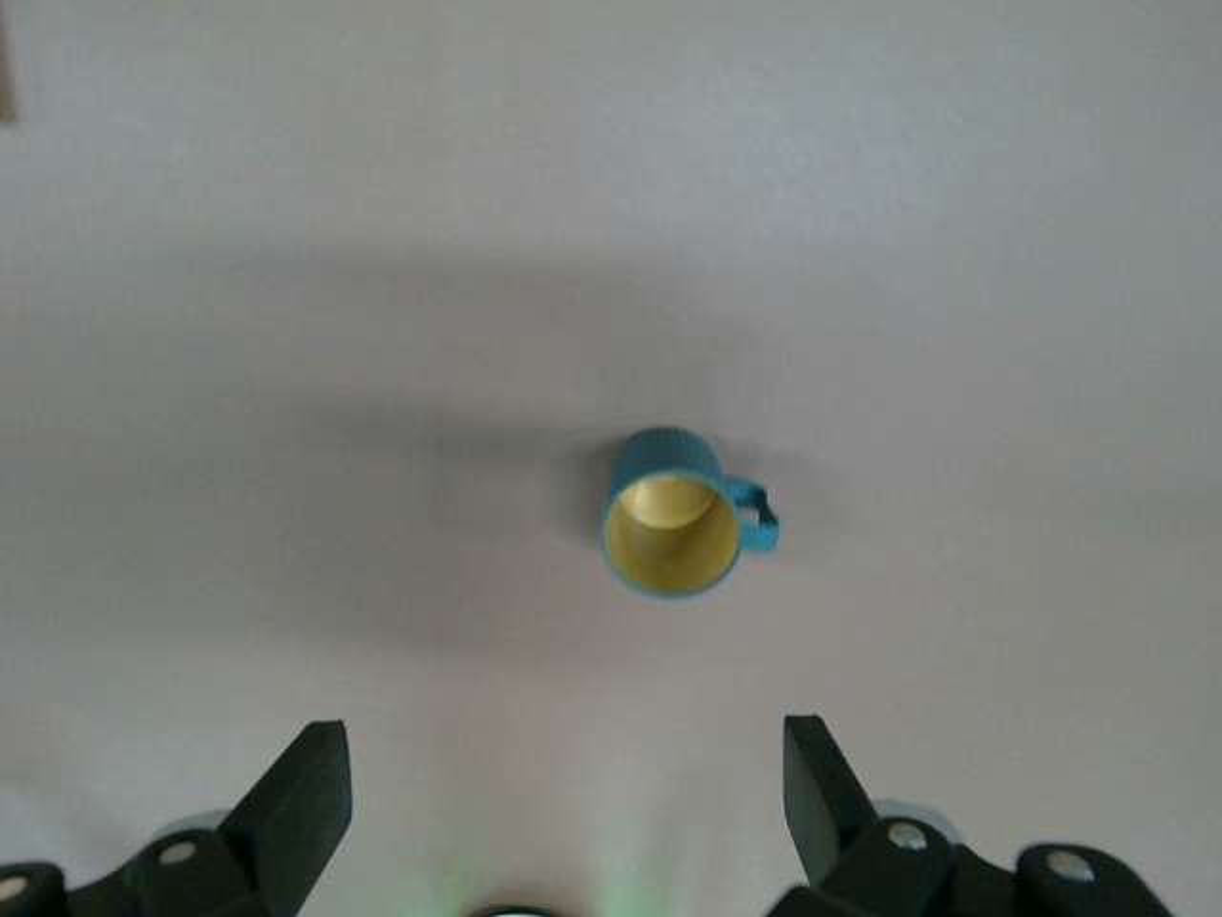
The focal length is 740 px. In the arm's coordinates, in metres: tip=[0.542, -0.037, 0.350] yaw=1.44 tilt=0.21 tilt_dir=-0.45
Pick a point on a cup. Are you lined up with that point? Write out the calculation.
Cup: at (680, 520)
Going straight down, the gripper lands at: (627, 387)
Error right in the image ~ 0.036 m
Error up in the image ~ -0.092 m
Image right, in the arm's axes = (cos(yaw), sin(yaw)) = (cos(1.44), sin(1.44)) = (0.130, 0.991)
Image up, in the arm's axes = (-sin(yaw), cos(yaw)) = (-0.991, 0.130)
Move = error right * image right + error up * image up = 0.036 * (0.130, 0.991) + (-0.092) * (-0.991, 0.130) = (0.096, 0.024) m
Target = tip + move = (0.542, -0.037) + (0.096, 0.024) = (0.638, -0.013) m
Distance to move = sqrt(0.096**2 + 0.024**2) = 0.099 m
Lined up (within 0.02 m)? 0.099 >= 0.02, so no
